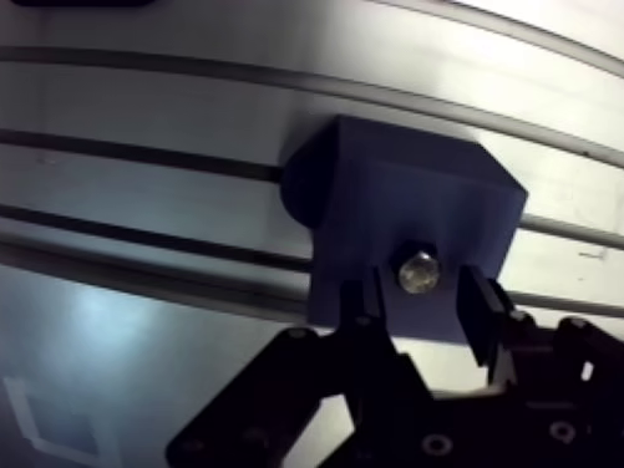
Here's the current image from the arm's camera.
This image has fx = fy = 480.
Seen from the camera, the slotted aluminium table seen at (x=122, y=98) lies further off than the dark blue block seen at (x=399, y=212) by about 5.8 centimetres.
Seen from the camera, the surface at (x=595, y=235) lies further off than the metal bolt seen at (x=419, y=273) by about 8.1 centimetres.
Seen from the camera, the surface at (x=593, y=138) lies further off than the surface at (x=462, y=158) by about 3.4 centimetres.
Seen from the camera, the surface at (x=534, y=203) lies further off than the surface at (x=364, y=232) by about 7.0 centimetres.
Seen from the camera, the surface at (x=16, y=344) lies further off than the surface at (x=116, y=167) by about 4.8 centimetres.
